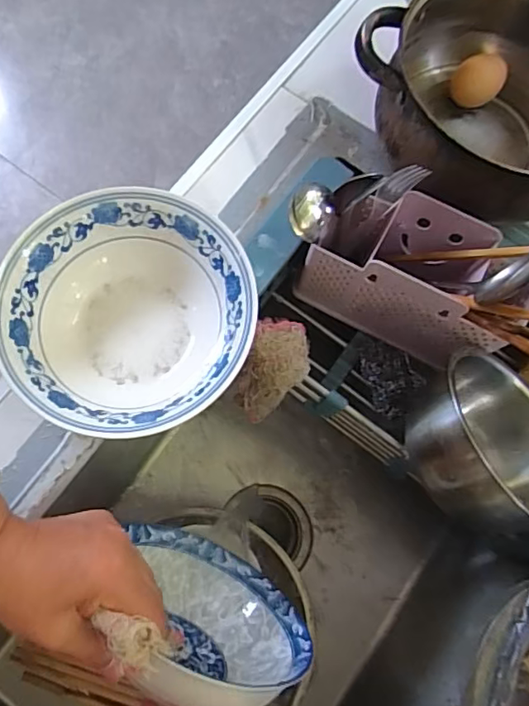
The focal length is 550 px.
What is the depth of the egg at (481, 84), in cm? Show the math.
Endpoints: (448, 80), (506, 80)
Actual span ≈ 5.5 cm
Apparent span = 506 − 448 = 58 px
Distance from the camera = focal length × actual span / apparent span = 550 × 5.5 / 58 = 52.2 cm
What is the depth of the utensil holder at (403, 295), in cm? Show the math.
Endpoints: (310, 245), (504, 342)
Actual span ≈ 19.9 cm
Apparent span = √((504 − 310)² + (342 − 245)²) = 217 px
Distance from the camera = focal length × actual span / apparent span = 550 × 19.9 / 217 = 50.4 cm
